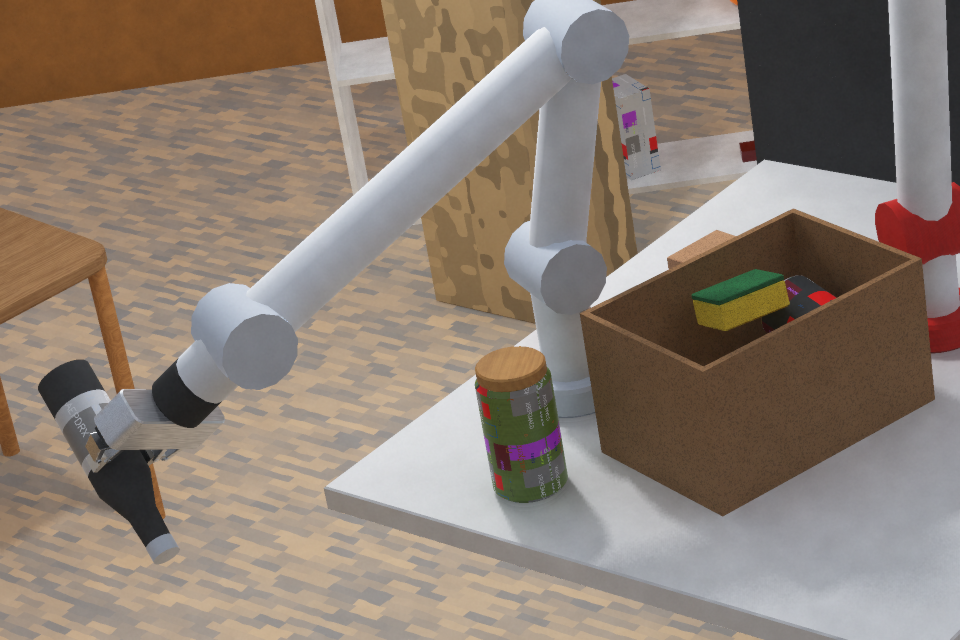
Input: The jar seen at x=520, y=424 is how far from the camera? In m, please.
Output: 2.90 meters.
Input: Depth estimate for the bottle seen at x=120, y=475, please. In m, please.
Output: Its depth is about 2.88 meters.
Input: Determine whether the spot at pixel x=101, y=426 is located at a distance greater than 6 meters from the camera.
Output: No.
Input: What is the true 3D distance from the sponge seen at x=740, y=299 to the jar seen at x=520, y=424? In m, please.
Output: It comes to 0.27 meters.
